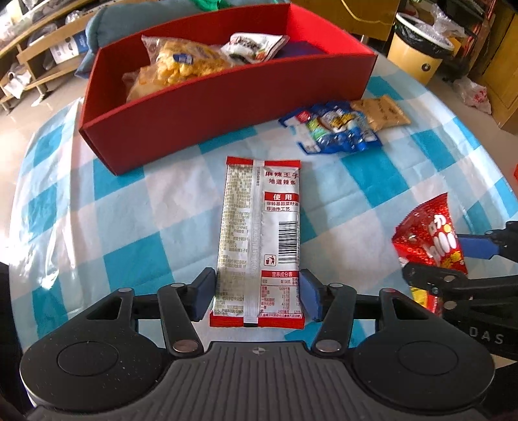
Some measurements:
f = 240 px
Input: How wide does the silver-and-red spicy strip packet measure?
Output: 0.054 m
Input: Determine the distance from the silver-and-red spicy strip packet at (x=259, y=240) to the red box at (x=207, y=107).
Output: 0.118 m
Input: How much distance separates the camera from the red box?
Output: 0.184 m
